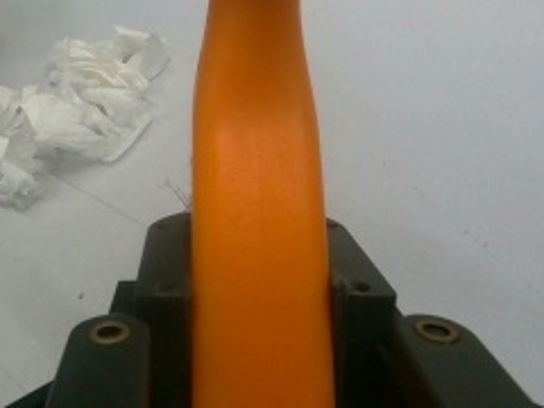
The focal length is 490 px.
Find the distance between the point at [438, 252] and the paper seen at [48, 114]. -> About 21.5 cm
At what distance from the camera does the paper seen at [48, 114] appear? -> About 26.9 cm
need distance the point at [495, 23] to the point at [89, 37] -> About 28.9 cm
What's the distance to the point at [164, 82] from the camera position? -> About 32.8 cm
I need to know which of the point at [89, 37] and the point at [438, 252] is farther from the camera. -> The point at [89, 37]
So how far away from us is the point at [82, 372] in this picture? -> About 5.8 cm
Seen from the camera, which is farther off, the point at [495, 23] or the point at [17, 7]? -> The point at [17, 7]
